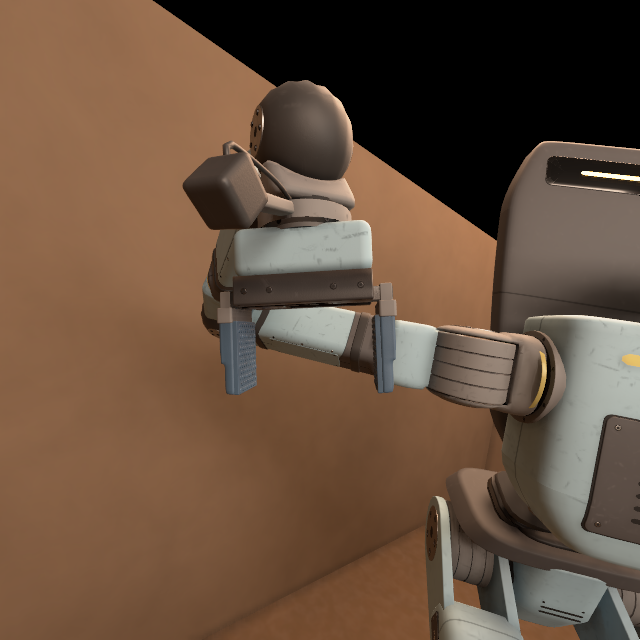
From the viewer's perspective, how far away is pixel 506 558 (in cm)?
55.9

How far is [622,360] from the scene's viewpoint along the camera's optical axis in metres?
0.37

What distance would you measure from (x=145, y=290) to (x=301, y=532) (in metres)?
1.10

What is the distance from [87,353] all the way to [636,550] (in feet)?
3.39

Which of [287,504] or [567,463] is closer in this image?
[567,463]

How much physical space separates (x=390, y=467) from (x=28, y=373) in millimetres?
1471

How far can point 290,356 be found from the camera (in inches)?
43.04

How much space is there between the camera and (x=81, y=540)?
2.530 feet

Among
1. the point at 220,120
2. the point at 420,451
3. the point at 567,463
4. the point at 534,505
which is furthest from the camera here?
the point at 420,451

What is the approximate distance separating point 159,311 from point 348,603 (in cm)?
135.7

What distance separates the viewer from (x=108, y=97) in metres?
0.70

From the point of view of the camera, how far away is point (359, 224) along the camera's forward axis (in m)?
0.20

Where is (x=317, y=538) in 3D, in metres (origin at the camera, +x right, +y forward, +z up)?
(-0.011, 1.287, -0.923)

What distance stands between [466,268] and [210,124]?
1.50 m

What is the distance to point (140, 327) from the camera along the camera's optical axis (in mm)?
795

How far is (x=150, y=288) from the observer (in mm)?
798

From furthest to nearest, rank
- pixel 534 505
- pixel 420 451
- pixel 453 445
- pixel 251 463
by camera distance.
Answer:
pixel 453 445, pixel 420 451, pixel 251 463, pixel 534 505

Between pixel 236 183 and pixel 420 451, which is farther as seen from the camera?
pixel 420 451

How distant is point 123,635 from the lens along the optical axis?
860 millimetres

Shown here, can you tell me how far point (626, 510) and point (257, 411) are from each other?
89.2 centimetres

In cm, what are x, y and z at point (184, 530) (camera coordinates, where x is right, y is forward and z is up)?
(-41.4, 93.1, -64.3)

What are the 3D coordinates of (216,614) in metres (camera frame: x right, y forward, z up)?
(-0.351, 1.034, -0.999)

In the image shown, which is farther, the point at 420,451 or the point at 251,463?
the point at 420,451
